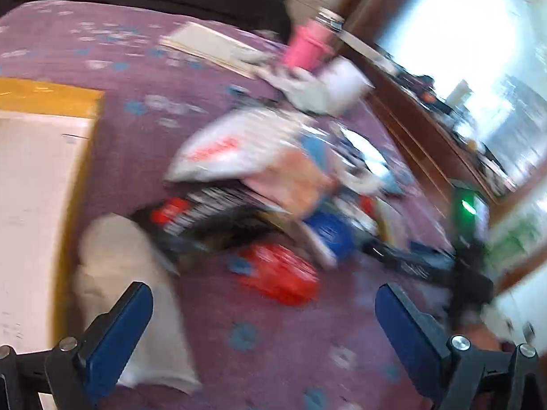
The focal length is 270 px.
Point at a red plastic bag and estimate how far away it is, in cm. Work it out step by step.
Pixel: (279, 274)
Endpoints: (267, 296), (290, 248)
Span in pixels = √((290 - 267)² + (296 - 248)²) = 53 px
Real span ≈ 4.1 cm
Depth = focal length × real span / span in pixels = 270 × 4.1 / 53 = 20.9 cm
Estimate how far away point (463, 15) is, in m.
0.953
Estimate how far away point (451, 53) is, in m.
1.042
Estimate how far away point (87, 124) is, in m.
0.217
